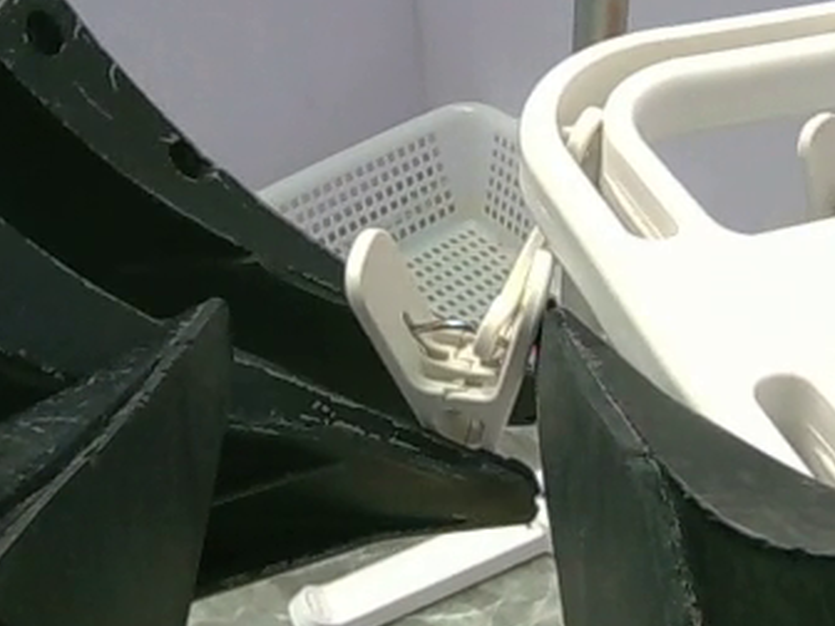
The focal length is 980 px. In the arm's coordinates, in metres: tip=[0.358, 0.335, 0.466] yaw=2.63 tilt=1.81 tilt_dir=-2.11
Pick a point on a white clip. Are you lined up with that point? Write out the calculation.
White clip: at (456, 371)
Where the gripper would land if it went straight down: (395, 420)
Error right in the picture ≈ 0.010 m
Error up in the picture ≈ 0.008 m
Picture right, in the arm's axes = (cos(yaw), sin(yaw)) = (cos(2.63), sin(2.63)) = (-0.872, 0.490)
Picture up, in the arm's axes = (-sin(yaw), cos(yaw)) = (-0.490, -0.872)
Move = error right · picture right + error up · picture up = 0.010 · (-0.872, 0.490) + 0.008 · (-0.490, -0.872) = (-0.013, -0.002) m
New position = tip + move = (0.358, 0.335) + (-0.013, -0.002) = (0.345, 0.333) m
Distance to move = √((-0.013)² + (-0.002)²) = 0.013 m
Lined up (within 0.02 m)? 0.013 < 0.02, so yes
